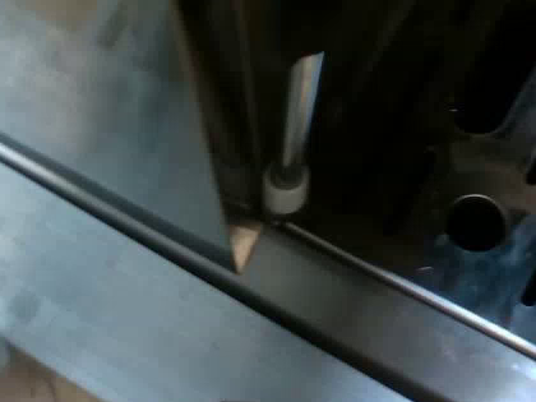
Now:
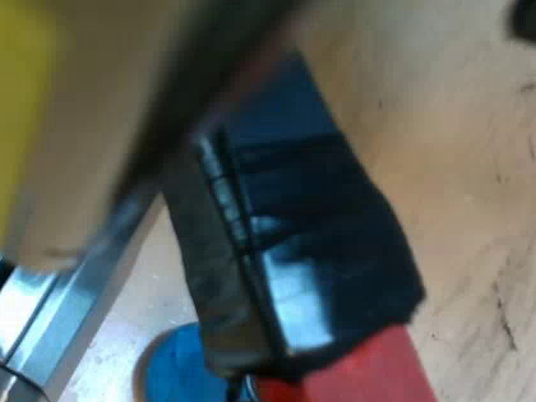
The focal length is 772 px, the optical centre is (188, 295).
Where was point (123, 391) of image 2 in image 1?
out of view
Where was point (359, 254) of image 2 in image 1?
out of view
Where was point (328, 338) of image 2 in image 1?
out of view
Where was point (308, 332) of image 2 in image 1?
out of view
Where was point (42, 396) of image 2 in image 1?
out of view
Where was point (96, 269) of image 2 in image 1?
out of view
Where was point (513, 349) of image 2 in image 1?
out of view
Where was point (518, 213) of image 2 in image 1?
out of view
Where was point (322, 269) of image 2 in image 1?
out of view
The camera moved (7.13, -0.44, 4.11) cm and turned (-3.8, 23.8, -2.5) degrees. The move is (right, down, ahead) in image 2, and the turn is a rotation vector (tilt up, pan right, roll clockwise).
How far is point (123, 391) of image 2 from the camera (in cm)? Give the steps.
In image 1: out of view, so can't triangulate
Depth by eye ~ 29.4 cm
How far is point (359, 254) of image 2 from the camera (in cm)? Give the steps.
In image 1: out of view, so can't triangulate
Depth by eye ~ 11.5 cm
